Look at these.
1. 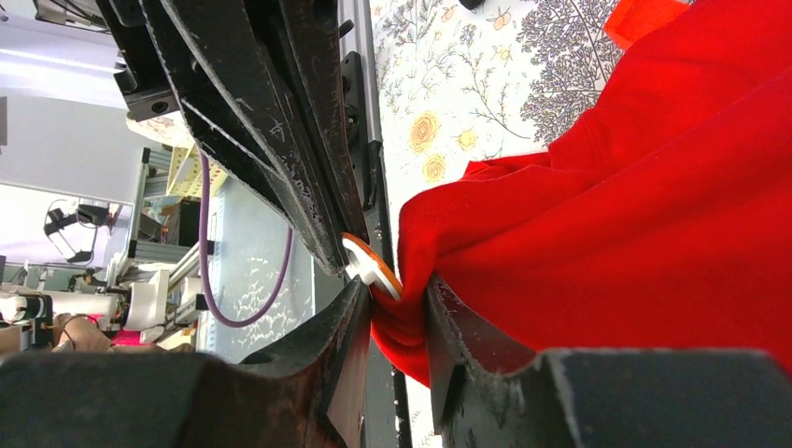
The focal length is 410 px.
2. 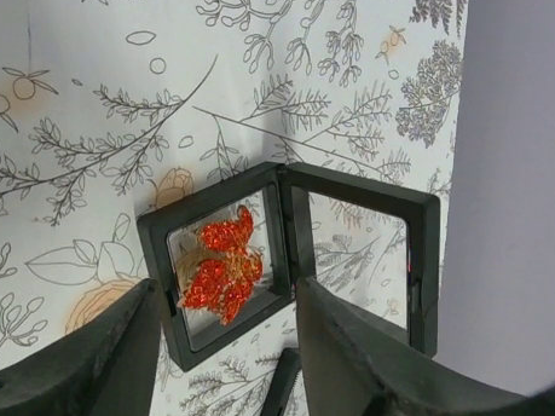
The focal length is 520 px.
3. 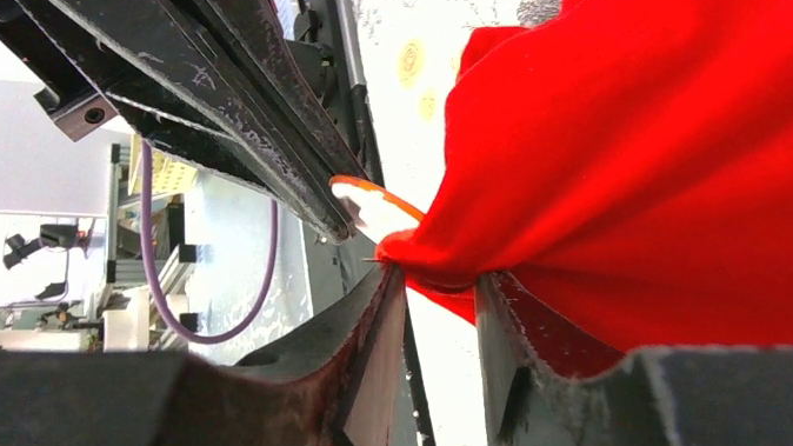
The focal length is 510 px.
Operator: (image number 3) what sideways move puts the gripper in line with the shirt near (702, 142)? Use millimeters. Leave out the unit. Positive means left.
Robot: -73
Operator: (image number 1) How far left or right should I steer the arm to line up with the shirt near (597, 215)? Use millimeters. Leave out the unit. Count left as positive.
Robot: -69
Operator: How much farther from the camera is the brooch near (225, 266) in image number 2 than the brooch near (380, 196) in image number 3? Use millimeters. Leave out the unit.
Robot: 79
